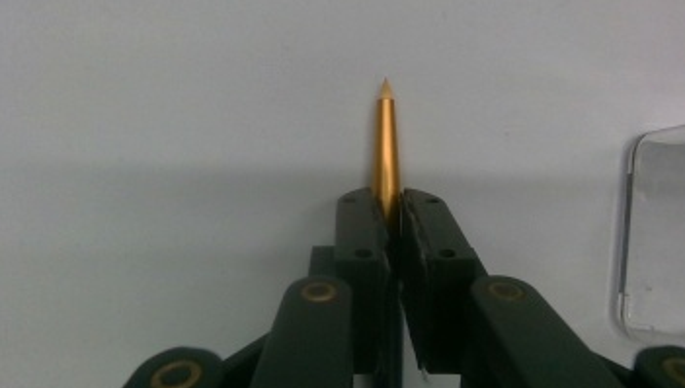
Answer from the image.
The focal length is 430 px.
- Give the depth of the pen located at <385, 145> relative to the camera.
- ~10.9 cm
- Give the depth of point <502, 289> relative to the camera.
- ~6.9 cm
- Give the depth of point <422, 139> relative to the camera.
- ~11.2 cm
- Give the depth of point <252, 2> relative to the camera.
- ~10.7 cm
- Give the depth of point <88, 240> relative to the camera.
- ~10.2 cm
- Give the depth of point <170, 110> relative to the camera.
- ~10.4 cm
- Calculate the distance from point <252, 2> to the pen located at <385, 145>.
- ~4.9 cm
